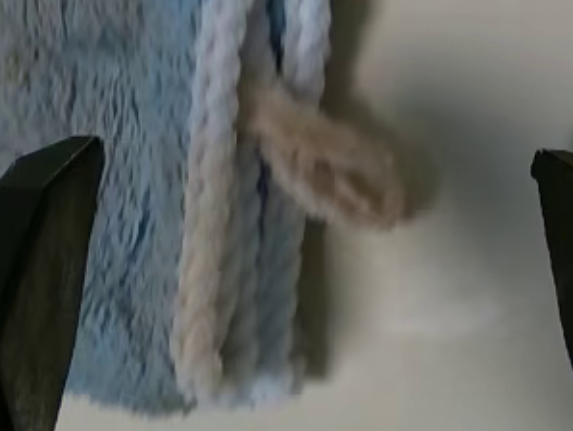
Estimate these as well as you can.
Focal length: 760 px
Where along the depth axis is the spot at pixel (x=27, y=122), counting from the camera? 189 mm
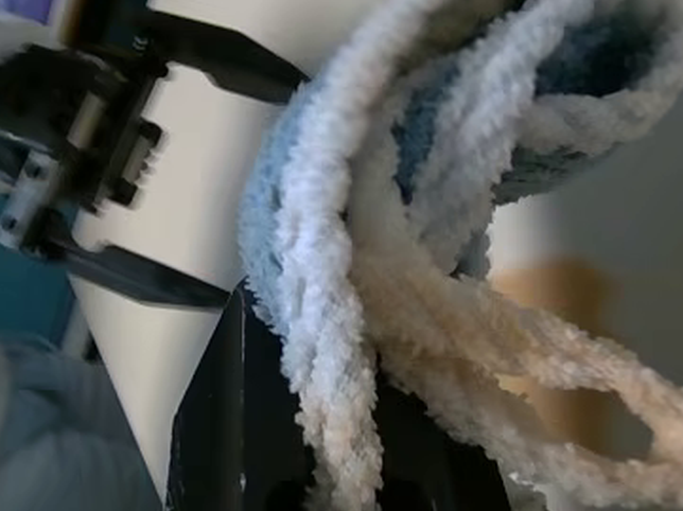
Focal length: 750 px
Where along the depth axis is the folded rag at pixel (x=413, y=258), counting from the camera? 94 mm
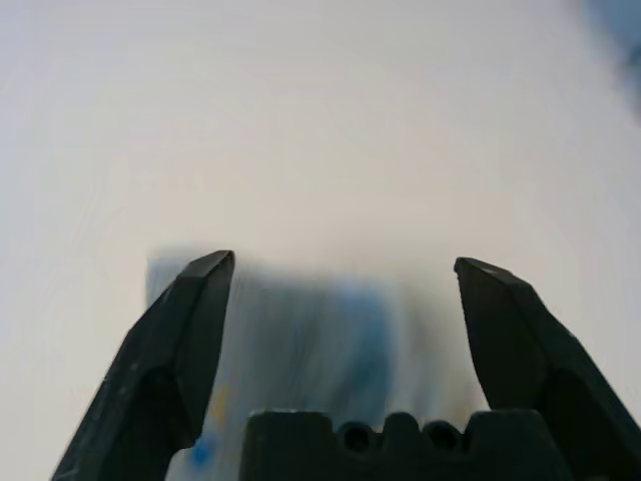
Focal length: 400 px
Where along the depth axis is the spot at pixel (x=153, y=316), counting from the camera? 82 mm
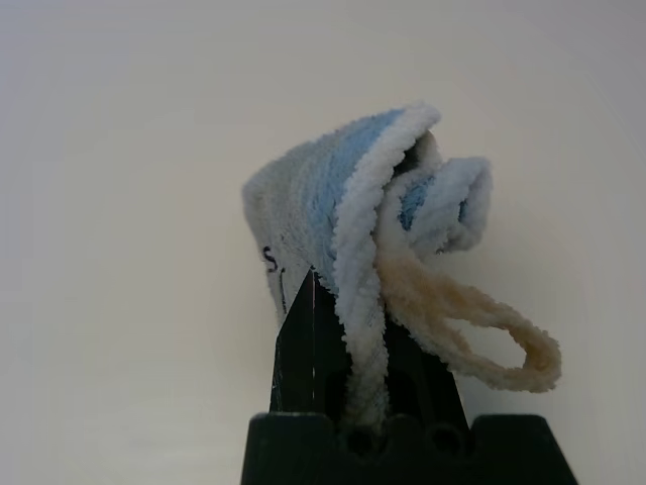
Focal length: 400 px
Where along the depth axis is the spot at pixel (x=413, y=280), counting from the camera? 88 mm
